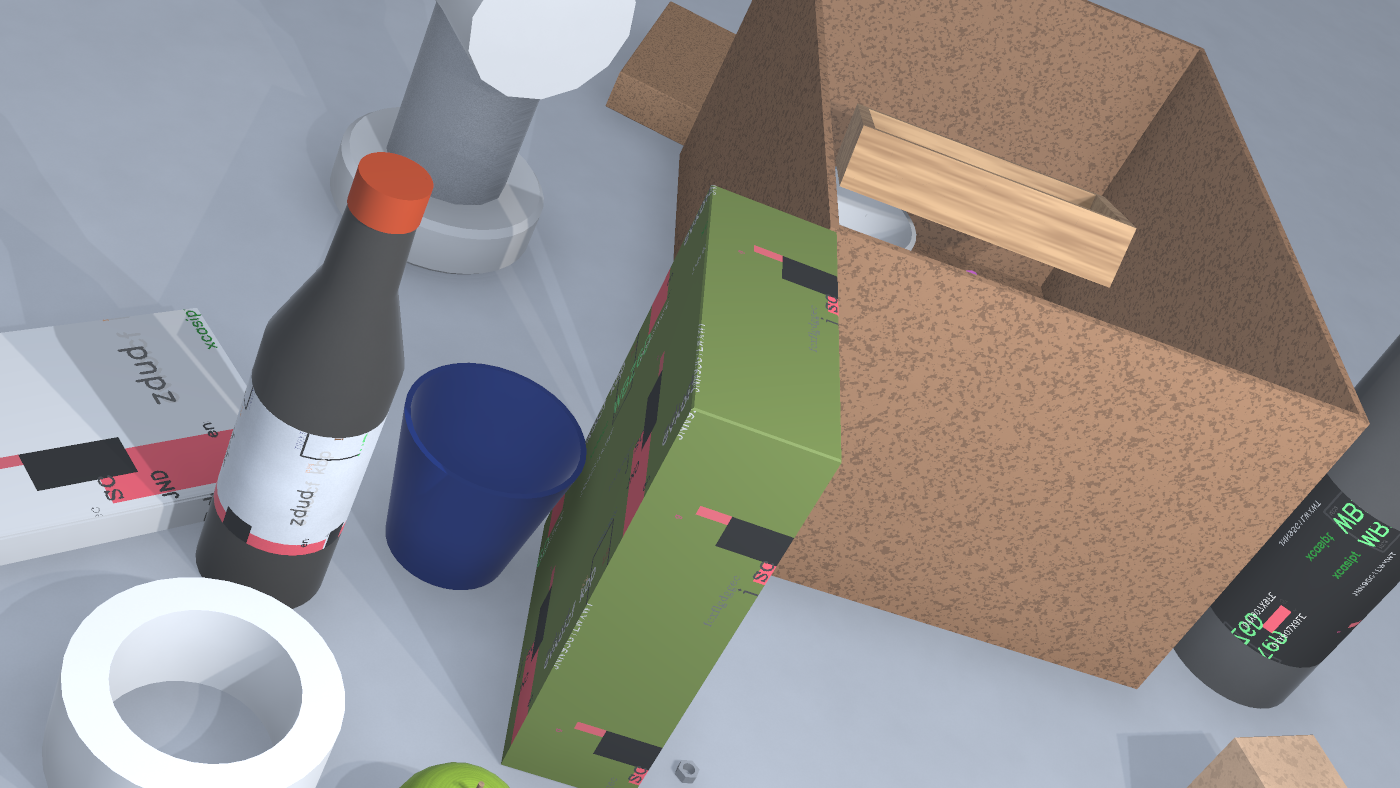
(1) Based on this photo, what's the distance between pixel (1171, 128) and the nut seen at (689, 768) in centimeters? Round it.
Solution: 60 cm
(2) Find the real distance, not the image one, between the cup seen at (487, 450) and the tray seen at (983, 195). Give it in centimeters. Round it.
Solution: 34 cm
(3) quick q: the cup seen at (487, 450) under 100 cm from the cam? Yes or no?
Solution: yes
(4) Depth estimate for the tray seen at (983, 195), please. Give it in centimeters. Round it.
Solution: 100 cm
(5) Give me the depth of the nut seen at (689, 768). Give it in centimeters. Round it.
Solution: 81 cm
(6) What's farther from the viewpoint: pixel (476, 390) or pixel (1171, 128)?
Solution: pixel (1171, 128)
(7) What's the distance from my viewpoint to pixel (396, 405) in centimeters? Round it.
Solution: 91 cm
